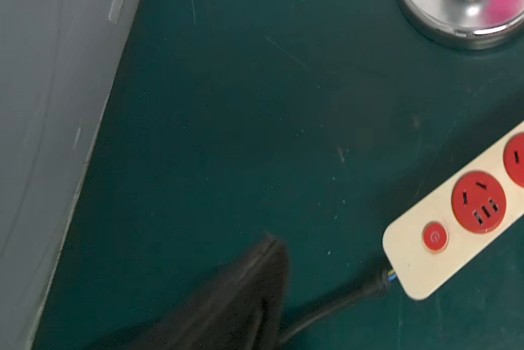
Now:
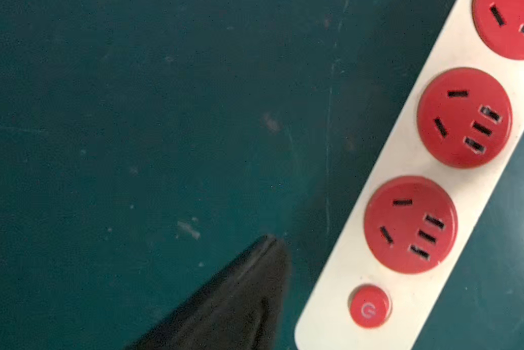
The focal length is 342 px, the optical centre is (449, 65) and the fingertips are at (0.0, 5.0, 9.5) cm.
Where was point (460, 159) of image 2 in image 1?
[519, 179]
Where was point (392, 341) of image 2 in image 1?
[439, 266]
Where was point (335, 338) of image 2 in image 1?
[405, 246]
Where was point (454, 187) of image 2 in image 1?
[510, 194]
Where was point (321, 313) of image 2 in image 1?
[404, 226]
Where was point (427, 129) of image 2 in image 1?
[508, 154]
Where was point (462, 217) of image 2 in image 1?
[508, 212]
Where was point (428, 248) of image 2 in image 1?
[483, 218]
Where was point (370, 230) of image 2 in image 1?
[456, 191]
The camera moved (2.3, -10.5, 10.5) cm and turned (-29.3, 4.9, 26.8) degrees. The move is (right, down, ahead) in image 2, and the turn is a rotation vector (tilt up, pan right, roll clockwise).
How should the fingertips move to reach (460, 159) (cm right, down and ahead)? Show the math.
In image 1: (519, 179)
Lens distortion: small
Without the rotation = (519, 179) rotated by (29.3, -4.9, -26.8) degrees = (491, -31)
Shift in y = -31 - 159 = -190 px
Pixels from centre = -31 - 65 = -96 px
Depth = (focal length * move down - pixels from centre * move ahead) / shift = (342 * (-10.5) - (-96) * 10.5) / (-190) = (-3591 - (-1008)) / (-190) = -2583 / (-190) = 13.6 cm
Right of the camera ~ 0.4 cm
Down from the camera ~ 3.5 cm
Offset = (right, down, depth) - fingertips = (0.4, 3.5, 13.6) - (0.0, 5.0, 9.5) = (0.4, -1.5, 4.1) cm
Between the fingers? no
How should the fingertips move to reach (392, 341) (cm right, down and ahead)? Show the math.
In image 1: (439, 266)
Lens distortion: small
Without the rotation = (439, 266) rotated by (29.3, -4.9, -26.8) degrees = (455, 69)
Shift in y = 69 - 341 = -272 px
Pixels from centre = 69 - 65 = 4 px
Depth = (focal length * move down - pixels from centre * move ahead) / shift = (342 * (-10.5) - 4 * 10.5) / (-272) = (-3591 - 42) / (-272) = -3633 / (-272) = 13.4 cm
Right of the camera ~ -2.2 cm
Down from the camera ~ 10.1 cm
Offset = (right, down, depth) - fingertips = (-2.2, 10.1, 13.4) - (0.0, 5.0, 9.5) = (-2.2, 5.1, 3.9) cm
Between the fingers? no
